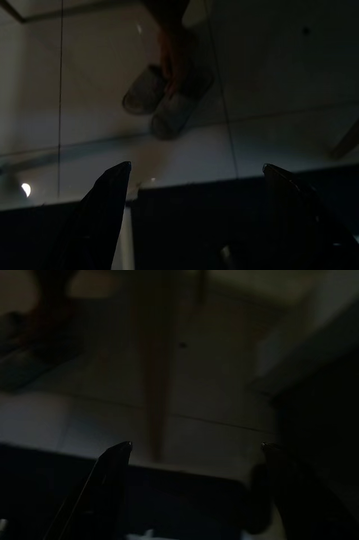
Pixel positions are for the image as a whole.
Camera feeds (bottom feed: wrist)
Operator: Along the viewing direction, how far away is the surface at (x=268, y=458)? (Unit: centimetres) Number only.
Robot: 10.4
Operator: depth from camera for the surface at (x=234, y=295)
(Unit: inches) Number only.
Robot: 29.1
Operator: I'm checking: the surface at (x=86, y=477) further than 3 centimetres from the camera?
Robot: yes
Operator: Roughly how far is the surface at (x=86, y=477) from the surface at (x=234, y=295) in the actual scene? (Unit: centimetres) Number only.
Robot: 78.7
